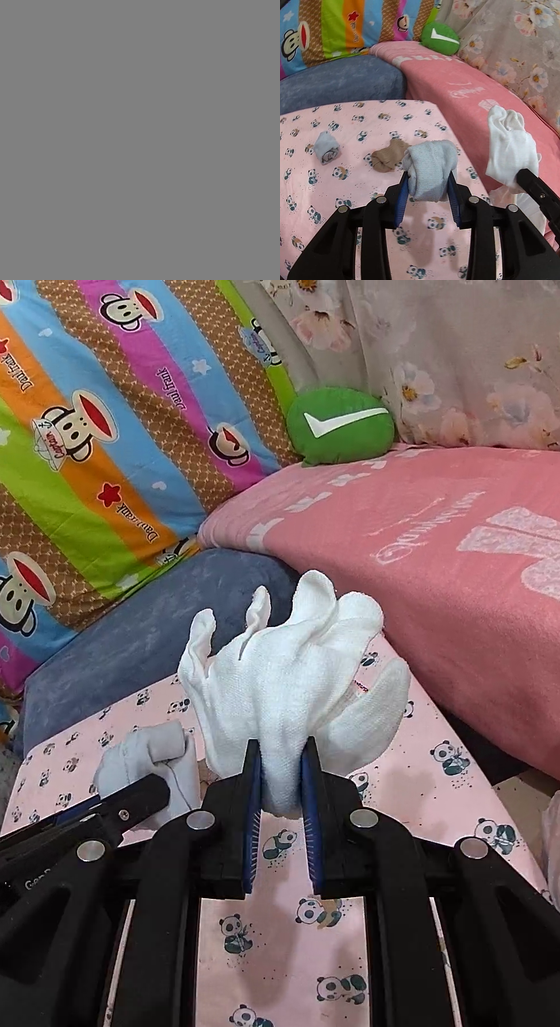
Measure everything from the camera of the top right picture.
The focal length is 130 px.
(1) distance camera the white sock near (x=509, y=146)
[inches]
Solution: 4.2in
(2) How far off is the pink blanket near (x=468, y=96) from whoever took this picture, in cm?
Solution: 49.0cm
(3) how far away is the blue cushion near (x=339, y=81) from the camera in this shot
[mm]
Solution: 461mm
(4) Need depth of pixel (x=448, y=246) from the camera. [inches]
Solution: 7.5in
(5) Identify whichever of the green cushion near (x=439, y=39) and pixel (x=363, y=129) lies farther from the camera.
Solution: the green cushion near (x=439, y=39)
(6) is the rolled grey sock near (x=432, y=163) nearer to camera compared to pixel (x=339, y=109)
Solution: yes
